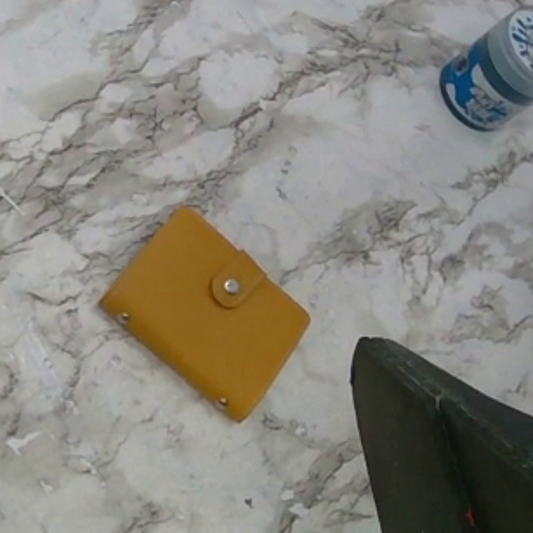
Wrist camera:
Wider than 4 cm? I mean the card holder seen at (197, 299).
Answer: yes
